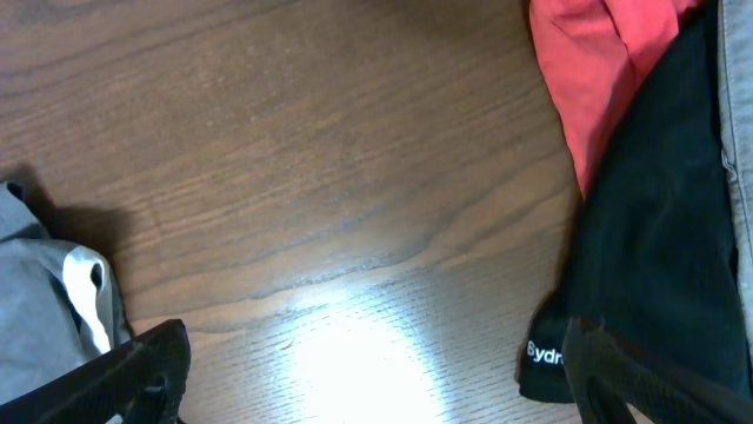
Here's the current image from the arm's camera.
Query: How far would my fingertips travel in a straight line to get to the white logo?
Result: 8.1 inches
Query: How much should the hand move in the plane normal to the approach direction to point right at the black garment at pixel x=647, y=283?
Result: 6.8 inches right, 2.8 inches down
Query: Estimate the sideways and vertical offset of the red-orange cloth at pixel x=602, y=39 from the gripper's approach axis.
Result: 5.4 inches right, 2.8 inches up
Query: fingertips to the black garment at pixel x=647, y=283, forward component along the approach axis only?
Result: 5.1 inches
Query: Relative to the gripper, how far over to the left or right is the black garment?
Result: 6.8 inches right
